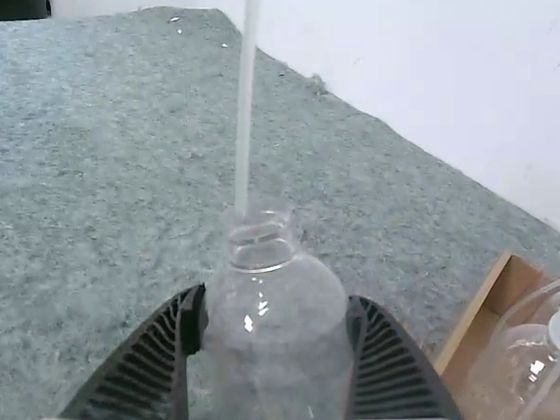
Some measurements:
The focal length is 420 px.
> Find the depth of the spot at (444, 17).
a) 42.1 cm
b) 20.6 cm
a)
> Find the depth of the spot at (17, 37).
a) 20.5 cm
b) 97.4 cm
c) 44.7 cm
c)
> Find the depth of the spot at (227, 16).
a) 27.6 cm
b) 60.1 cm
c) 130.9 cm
b)
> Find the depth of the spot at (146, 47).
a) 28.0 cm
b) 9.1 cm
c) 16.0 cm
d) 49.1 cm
d)
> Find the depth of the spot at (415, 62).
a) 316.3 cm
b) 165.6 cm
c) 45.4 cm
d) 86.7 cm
c)
